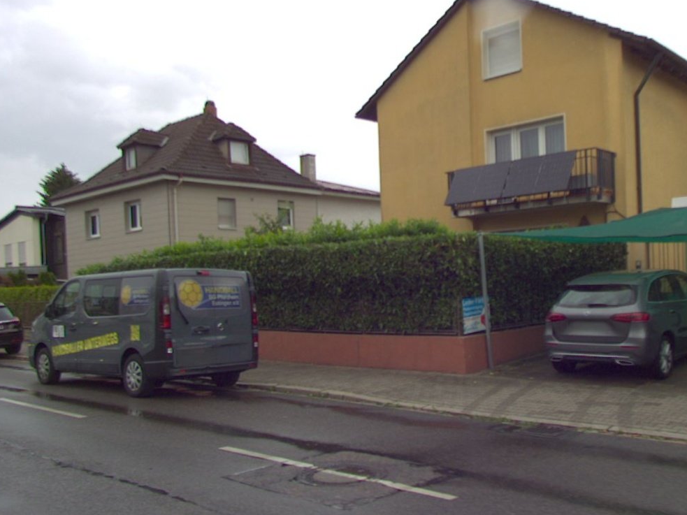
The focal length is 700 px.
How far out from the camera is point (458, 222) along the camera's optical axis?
19205 mm

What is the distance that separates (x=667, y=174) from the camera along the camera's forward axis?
18.3m

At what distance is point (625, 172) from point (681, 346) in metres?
7.25

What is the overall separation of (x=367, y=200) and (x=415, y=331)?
983 inches

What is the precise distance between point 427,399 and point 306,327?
4.75 meters

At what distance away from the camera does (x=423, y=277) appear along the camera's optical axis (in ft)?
38.8

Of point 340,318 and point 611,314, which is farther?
point 340,318

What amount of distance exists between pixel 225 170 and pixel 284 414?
62.6 feet

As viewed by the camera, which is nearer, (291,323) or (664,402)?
(664,402)

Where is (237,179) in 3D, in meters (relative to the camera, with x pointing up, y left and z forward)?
(3.31, 4.60, 31.37)

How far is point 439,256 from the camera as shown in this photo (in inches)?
455

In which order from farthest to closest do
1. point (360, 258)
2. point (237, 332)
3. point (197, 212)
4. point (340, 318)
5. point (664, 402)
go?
1. point (197, 212)
2. point (340, 318)
3. point (360, 258)
4. point (237, 332)
5. point (664, 402)

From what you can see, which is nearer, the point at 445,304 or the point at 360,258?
the point at 445,304

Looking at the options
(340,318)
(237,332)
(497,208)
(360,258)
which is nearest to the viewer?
(237,332)

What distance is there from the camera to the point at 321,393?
10.9 meters

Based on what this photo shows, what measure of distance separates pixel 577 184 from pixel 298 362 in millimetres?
7759

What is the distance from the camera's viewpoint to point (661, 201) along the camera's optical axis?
1785 cm

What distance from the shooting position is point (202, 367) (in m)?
10.8

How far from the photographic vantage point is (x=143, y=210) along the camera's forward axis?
3057 centimetres

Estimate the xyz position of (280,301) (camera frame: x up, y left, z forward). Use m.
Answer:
(-0.91, 1.31, 14.89)

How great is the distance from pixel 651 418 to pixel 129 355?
7770 millimetres

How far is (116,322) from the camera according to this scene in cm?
1132

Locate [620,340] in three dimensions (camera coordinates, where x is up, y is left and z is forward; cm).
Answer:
(-114, -394, 960)
